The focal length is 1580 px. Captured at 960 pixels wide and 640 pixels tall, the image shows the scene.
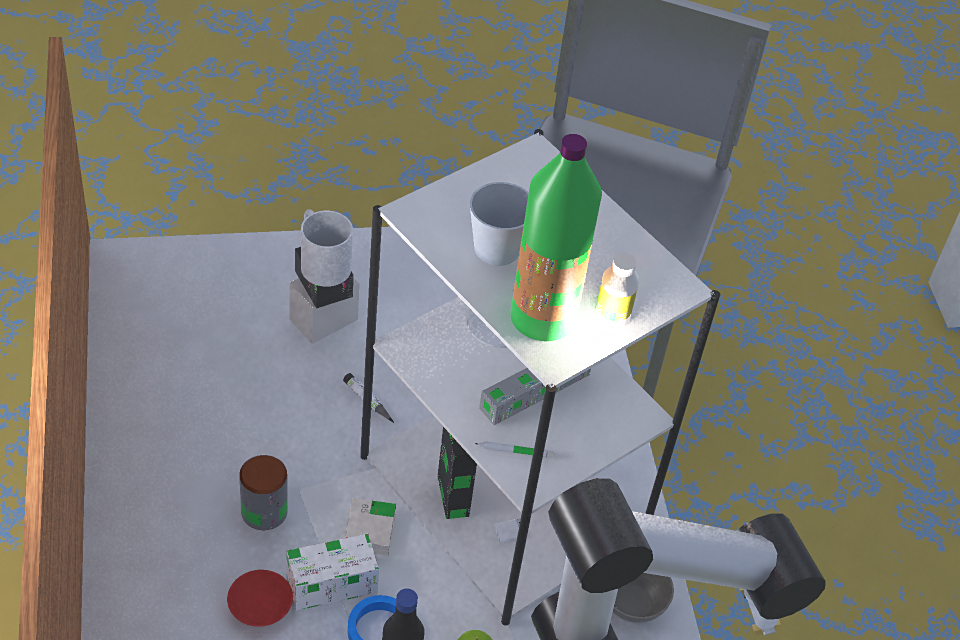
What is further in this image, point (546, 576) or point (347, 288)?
point (347, 288)

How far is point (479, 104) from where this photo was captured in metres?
4.260

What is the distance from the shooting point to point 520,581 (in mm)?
2493

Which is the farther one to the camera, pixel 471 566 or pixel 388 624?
pixel 471 566

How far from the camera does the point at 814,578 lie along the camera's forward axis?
2.133 metres

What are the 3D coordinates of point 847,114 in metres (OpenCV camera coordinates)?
(1.013, -0.567, 4.365)

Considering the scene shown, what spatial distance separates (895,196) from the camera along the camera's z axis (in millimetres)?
4165

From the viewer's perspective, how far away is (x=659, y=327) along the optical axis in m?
2.100

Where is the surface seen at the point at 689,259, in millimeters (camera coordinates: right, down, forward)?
(438, -126, 3307)

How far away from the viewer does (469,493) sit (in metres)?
2.512

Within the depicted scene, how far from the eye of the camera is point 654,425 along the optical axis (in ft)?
7.721

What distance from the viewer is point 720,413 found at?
11.929ft

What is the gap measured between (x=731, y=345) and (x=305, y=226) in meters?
1.460

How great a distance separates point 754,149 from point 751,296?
537 millimetres

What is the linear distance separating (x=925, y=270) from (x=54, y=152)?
239.3 centimetres

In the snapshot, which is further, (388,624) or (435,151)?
(435,151)

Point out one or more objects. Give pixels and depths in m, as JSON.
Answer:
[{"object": "can", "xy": [263, 492], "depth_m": 2.443}, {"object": "box", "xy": [332, 571], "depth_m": 2.403}]

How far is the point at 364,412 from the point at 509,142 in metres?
1.769
